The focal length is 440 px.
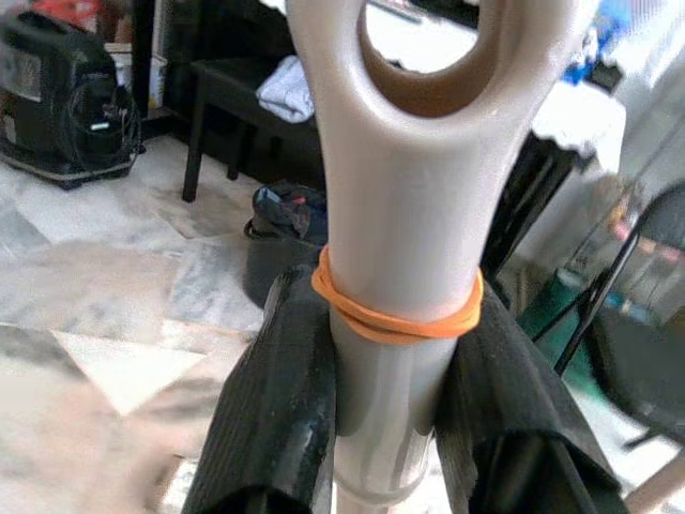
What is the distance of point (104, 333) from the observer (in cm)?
91.8

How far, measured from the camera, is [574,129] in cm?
99.3

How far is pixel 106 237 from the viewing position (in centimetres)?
112.8

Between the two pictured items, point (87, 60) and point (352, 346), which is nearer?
point (352, 346)

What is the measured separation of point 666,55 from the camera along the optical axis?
112.8 cm

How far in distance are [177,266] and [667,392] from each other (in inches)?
43.86

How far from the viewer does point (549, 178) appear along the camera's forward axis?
1.164 m

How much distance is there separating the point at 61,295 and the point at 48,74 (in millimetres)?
562

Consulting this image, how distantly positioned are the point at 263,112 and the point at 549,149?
2.329 feet

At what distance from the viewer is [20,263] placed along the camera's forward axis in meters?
0.976

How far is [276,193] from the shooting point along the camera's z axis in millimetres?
1071

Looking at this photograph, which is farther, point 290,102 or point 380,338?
point 290,102

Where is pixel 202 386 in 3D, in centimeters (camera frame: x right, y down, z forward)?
(-29.6, 27.2, 90.2)

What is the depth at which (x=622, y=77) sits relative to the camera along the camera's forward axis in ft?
3.852

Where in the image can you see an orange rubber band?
[396,316]

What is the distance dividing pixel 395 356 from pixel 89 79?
4.314ft

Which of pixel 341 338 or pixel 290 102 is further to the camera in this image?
pixel 290 102

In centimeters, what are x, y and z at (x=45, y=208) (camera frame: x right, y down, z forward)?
(-78.4, -12.2, 113.3)
